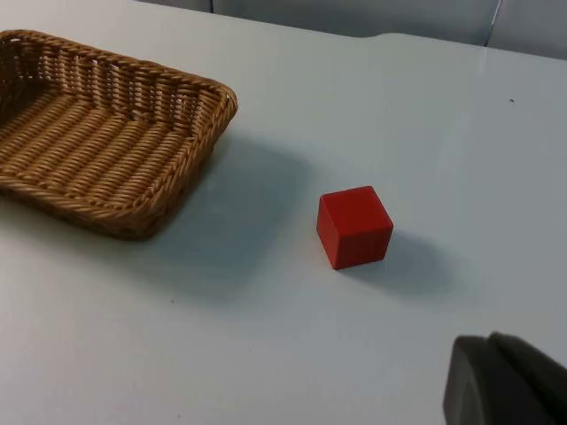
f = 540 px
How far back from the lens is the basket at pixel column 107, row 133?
57.9 cm
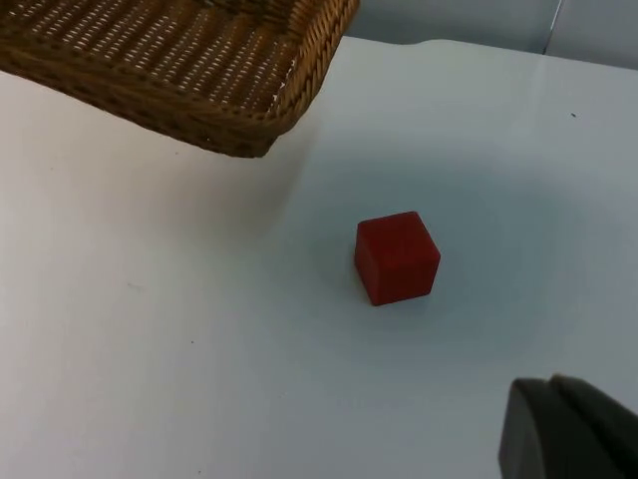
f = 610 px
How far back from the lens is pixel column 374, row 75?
70.0 cm
